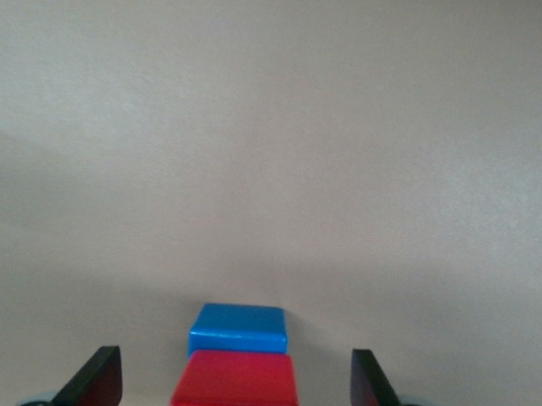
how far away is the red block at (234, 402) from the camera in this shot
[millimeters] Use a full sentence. The distance between the lens and the red block at (234, 402) is 137 mm.
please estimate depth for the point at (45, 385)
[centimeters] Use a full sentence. From the lens, the point at (45, 385) is about 23.9 cm away.
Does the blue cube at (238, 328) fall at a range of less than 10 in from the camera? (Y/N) Y
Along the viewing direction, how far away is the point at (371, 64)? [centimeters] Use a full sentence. From the viewpoint of this photo, the point at (371, 64) is 23.8 cm away.
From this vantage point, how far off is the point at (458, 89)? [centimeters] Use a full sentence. Seen from the camera, the point at (458, 89) lies at a depth of 23.9 cm.
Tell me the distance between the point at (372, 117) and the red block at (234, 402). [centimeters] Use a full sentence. Between the point at (372, 117) and the red block at (234, 402), the distance is 17.6 cm.
